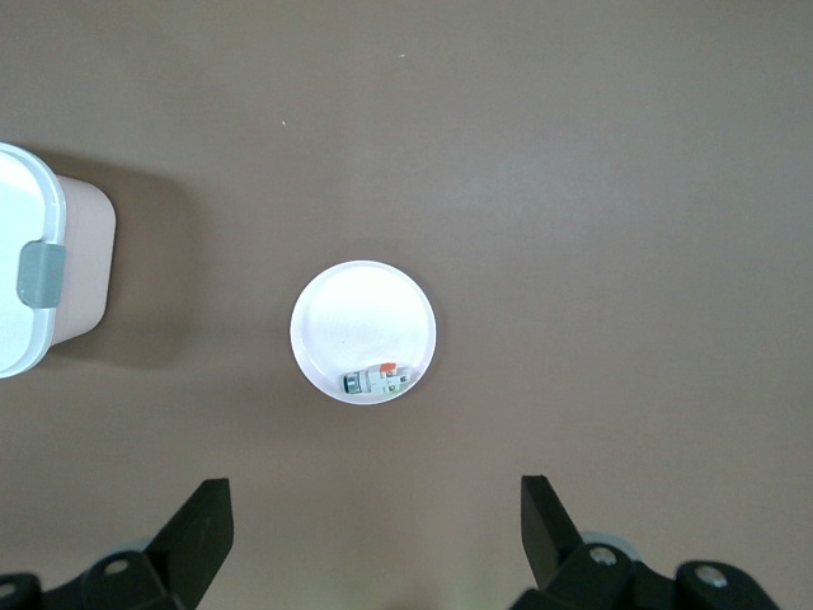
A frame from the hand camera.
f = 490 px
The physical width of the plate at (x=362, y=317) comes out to 0.183 metres.
